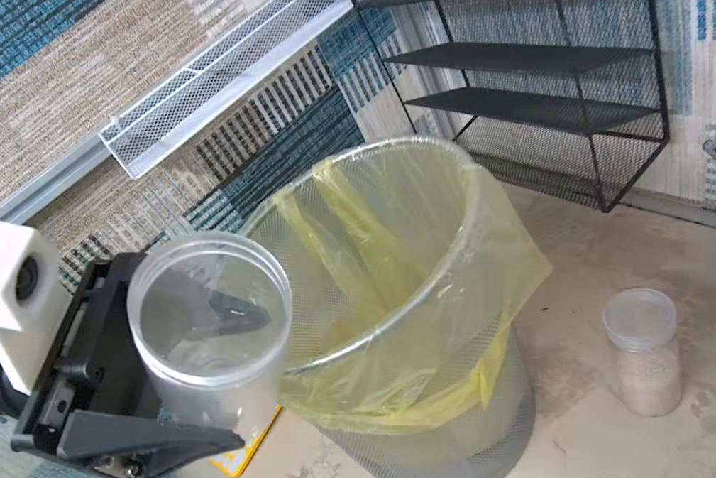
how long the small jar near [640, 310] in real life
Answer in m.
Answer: About 0.125 m.
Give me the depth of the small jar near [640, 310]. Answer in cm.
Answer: About 41.7 cm.
